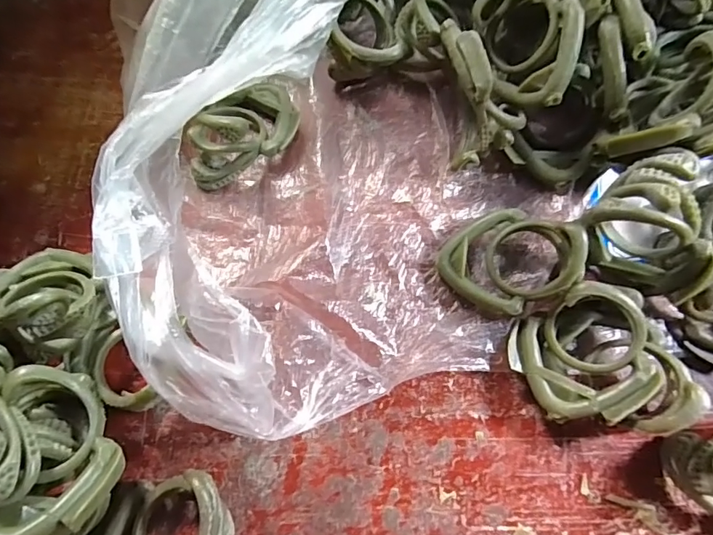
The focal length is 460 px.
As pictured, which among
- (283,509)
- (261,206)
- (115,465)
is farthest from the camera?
(261,206)

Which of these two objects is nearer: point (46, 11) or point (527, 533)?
point (527, 533)

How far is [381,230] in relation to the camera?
0.15 metres

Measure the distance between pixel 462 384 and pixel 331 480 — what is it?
0.155ft

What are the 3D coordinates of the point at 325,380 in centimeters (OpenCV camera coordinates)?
(-0.8, 3.0, 12.2)

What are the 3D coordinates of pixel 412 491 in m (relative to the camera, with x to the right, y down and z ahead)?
(0.015, 0.063, 0.131)

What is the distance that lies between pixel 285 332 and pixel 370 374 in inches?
1.04

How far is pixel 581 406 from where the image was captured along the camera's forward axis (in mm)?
125

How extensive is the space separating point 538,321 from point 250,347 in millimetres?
84

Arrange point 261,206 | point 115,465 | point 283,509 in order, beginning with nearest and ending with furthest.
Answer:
point 115,465
point 283,509
point 261,206

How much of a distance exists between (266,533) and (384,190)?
4.26 inches

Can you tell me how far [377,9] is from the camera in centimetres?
15.0

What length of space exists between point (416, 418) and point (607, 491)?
0.178 ft

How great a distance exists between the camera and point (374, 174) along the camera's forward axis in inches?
6.02

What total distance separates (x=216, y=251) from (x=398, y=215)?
2.35 inches

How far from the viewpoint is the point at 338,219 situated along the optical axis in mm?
144

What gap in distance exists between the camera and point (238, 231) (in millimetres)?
146

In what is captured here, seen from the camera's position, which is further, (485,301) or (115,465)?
(485,301)

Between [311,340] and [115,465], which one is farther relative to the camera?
[311,340]

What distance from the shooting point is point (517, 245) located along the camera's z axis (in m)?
0.15

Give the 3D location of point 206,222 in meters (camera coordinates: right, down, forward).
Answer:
(-0.049, -0.015, 0.146)

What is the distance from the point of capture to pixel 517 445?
5.34 inches

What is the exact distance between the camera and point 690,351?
0.464 ft
